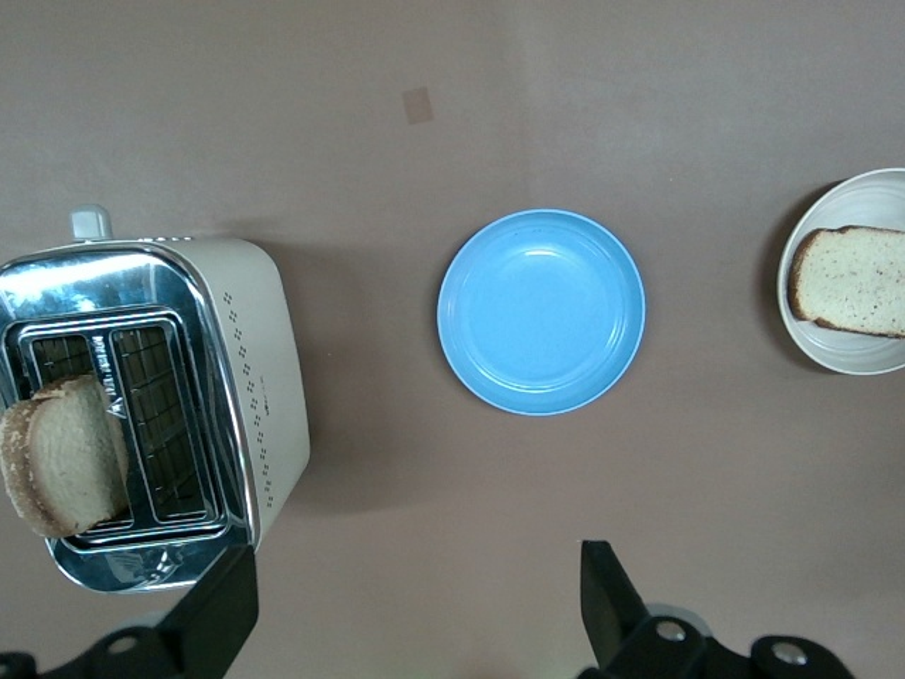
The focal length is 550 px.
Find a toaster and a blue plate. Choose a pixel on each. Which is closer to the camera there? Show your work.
Toaster: pixel (177, 321), depth: about 35.5 cm
Blue plate: pixel (542, 296), depth: about 53.5 cm
Comparison: 35.5 < 53.5
Closer to the camera: toaster
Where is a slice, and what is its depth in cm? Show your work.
Pixel: (64, 460)
Edges: (35, 393), (91, 525)
Size in pixels = sqrt((91 - 35)^2 + (525 - 393)^2) = 143 px
Physical size: about 9.5 cm
Distance from the camera = focal length * physical size / size in pixels = 550 * 9.5 / 143 = 36.5 cm
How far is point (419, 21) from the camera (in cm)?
48.9
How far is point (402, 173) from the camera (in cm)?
51.5
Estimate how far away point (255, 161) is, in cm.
50.9
